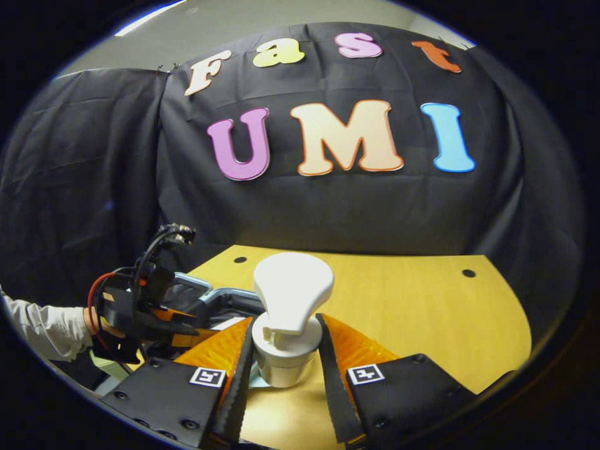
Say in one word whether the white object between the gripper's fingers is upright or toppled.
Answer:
Upright
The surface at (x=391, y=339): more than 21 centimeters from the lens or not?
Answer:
yes
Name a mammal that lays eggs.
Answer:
The platypus
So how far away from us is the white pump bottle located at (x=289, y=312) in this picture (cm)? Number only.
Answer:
8.5
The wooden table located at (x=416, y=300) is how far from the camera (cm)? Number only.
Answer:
45.9
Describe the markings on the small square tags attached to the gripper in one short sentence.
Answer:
They have blocky black-and-white patterns, like fiducial markers.
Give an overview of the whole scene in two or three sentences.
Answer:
A gripper with two fingers is around a white object above a light wooden table. Black cloth hangs behind the table with colorful letters spelling "Fast UMI" on it. On the left, an arm in a pale sleeve reaches in beside a dark device with cables.
